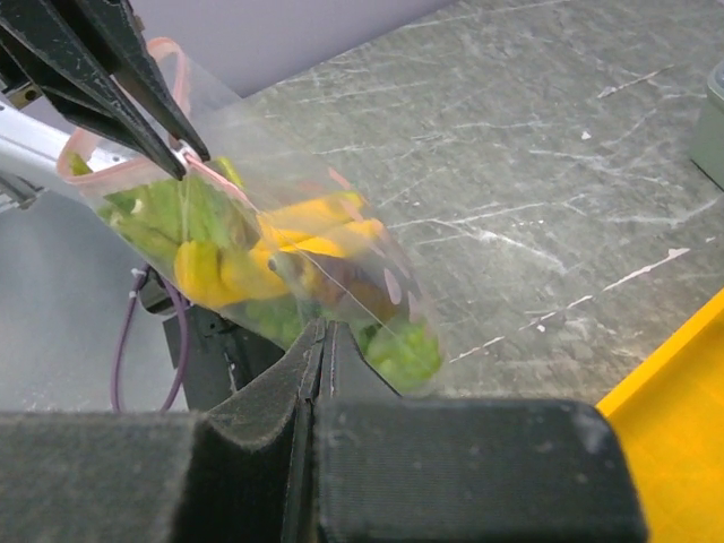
<question>is the spot at pixel x=322, y=41 more distant from the lens than the spot at pixel x=686, y=156
Write 1 for yes and 0 for no.</question>
<answer>1</answer>
<question>Seen from the camera, which is farther off, the spot at pixel x=235, y=233 or the spot at pixel x=518, y=255?</question>
<answer>the spot at pixel x=518, y=255</answer>
<question>What's the 3D distance the spot at pixel x=235, y=233 to the spot at pixel x=558, y=43? A rough figure will do.</question>
<answer>61 centimetres</answer>
<question>Depth to the spot at pixel x=558, y=43, please. A rough figure will do.</question>
<answer>68 centimetres</answer>
